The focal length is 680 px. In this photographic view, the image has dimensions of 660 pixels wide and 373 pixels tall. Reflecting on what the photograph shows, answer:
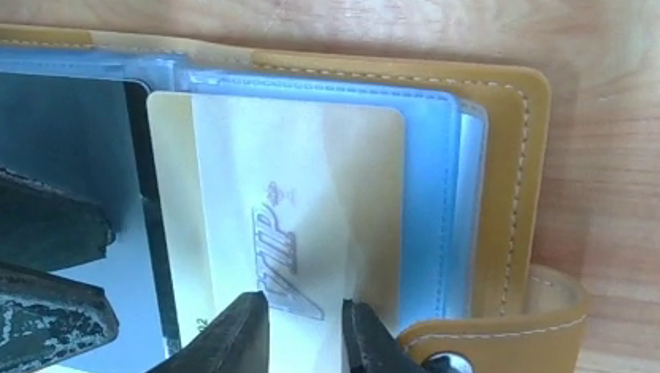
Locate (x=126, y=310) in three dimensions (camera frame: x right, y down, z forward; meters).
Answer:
(-0.053, 0.032, 0.175)

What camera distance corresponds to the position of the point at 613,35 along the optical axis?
120 millimetres

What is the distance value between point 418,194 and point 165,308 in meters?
0.07

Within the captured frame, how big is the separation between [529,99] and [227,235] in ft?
0.23

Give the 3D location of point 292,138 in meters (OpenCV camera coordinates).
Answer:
(-0.007, -0.009, 0.136)

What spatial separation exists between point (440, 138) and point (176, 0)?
0.213 ft

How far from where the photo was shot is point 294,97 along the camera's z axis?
0.438ft

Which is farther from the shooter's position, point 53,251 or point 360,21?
point 53,251

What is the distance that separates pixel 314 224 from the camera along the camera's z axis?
14.2cm

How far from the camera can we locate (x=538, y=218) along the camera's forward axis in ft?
0.45

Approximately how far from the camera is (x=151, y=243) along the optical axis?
0.16 m

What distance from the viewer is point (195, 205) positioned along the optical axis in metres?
0.15

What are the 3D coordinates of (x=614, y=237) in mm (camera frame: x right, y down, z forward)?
(56, 10, 133)

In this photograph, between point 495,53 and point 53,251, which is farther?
point 53,251

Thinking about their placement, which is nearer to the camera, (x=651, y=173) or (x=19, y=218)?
(x=651, y=173)

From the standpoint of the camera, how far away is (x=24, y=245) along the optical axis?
0.15 metres

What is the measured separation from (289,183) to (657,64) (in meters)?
0.07

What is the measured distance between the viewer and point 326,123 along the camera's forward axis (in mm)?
133

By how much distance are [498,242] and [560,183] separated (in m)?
0.02

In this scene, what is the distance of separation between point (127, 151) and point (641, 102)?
0.11 m

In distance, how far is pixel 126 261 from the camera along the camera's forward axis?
16.8 cm
